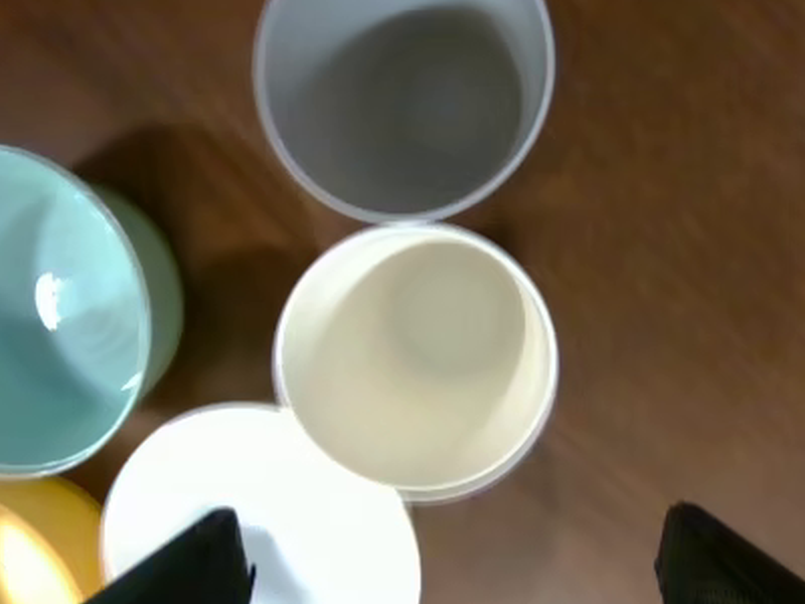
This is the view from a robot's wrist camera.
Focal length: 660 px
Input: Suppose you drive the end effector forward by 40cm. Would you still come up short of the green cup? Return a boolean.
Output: false
